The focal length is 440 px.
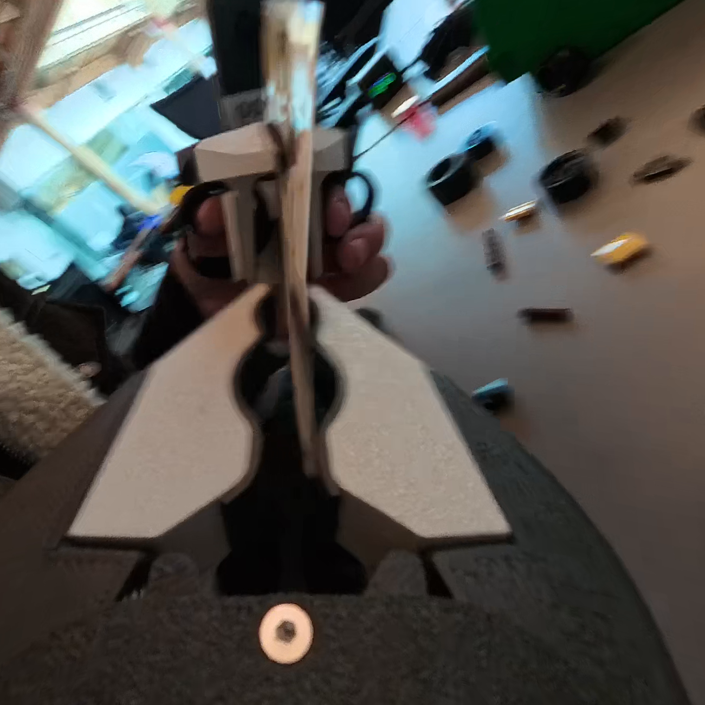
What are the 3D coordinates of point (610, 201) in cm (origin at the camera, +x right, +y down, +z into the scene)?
(14.2, -8.7, 26.7)

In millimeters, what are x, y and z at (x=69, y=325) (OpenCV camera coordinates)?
(-204, -20, 285)

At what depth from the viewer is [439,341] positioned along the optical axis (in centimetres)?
29.2

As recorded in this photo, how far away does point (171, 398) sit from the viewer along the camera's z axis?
8.4cm

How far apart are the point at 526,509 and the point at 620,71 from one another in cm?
38.4

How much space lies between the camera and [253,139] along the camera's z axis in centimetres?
13.1

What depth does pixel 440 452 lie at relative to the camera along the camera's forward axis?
0.080 m

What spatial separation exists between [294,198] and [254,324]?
39 mm

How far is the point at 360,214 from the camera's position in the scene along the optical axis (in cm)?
21.7

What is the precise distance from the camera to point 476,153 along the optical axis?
0.395 metres

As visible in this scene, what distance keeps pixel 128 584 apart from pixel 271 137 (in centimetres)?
11.8

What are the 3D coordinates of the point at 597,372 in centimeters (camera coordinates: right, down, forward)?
(10.5, 0.7, 21.1)

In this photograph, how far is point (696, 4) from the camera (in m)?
0.321

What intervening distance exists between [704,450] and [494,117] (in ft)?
1.195

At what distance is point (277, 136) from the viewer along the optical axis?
125 millimetres

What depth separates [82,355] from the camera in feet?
0.920

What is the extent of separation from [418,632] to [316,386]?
7.3 centimetres
